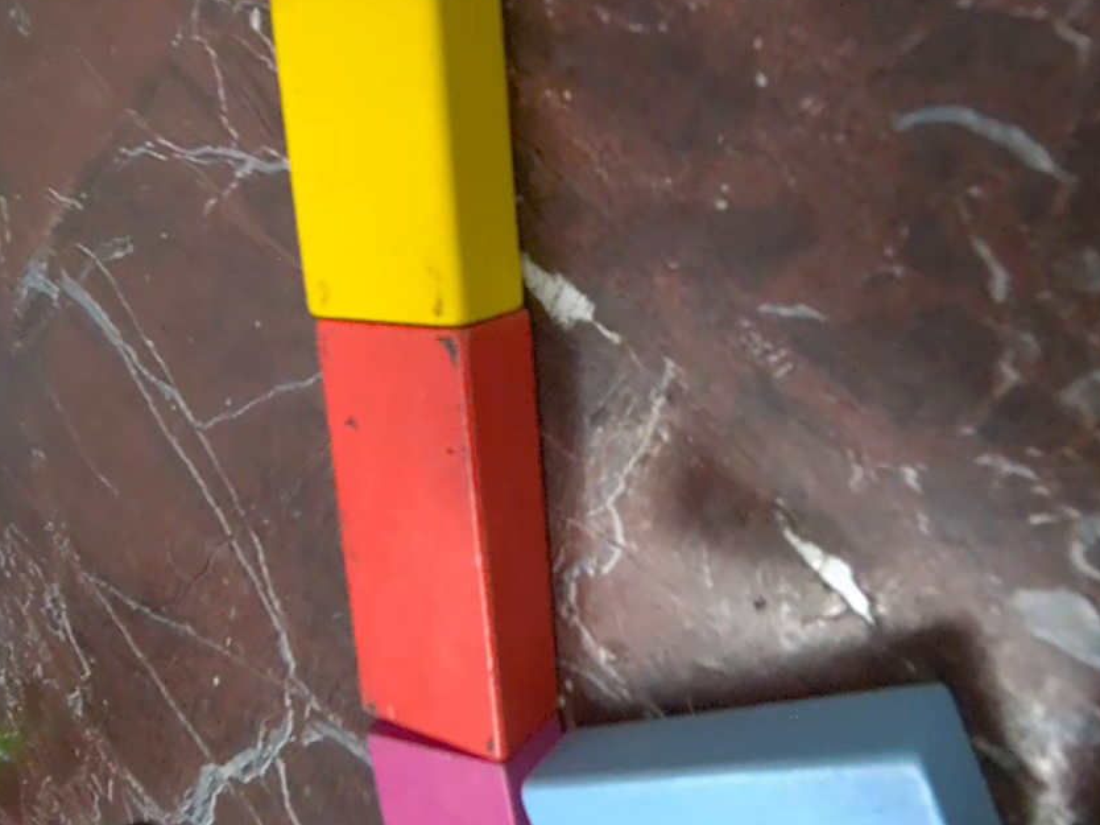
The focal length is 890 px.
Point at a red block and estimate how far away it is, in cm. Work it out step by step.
Location: (431, 391)
Endpoints: (423, 327), (460, 749)
Apparent span = √((460 − 423)² + (749 − 327)²) = 424 px
Actual span ≈ 6.0 cm
Distance from the camera = focal length × actual span / apparent span = 890 × 6.0 / 424 = 12.6 cm
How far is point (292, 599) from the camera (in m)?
0.17
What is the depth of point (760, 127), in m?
0.10
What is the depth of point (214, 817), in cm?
20.5
